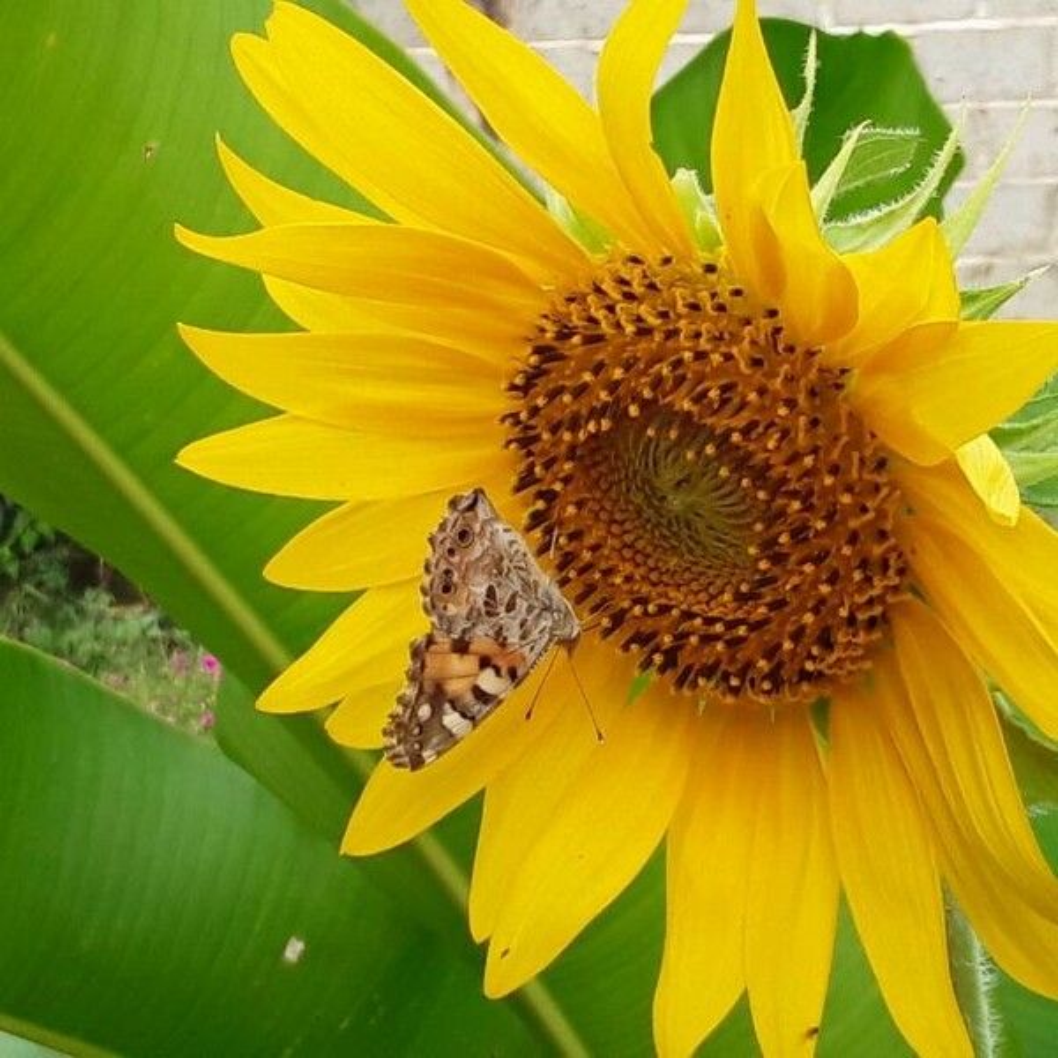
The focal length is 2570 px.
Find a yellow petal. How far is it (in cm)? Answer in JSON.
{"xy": [381, 263], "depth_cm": 36.2}
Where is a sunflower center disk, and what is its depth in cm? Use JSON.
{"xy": [706, 485], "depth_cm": 39.5}
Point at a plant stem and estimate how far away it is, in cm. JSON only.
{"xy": [972, 983], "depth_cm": 37.4}
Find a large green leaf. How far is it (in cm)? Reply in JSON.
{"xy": [834, 110], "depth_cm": 47.8}
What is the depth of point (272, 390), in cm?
38.0
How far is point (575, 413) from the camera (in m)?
0.401
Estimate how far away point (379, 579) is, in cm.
39.8
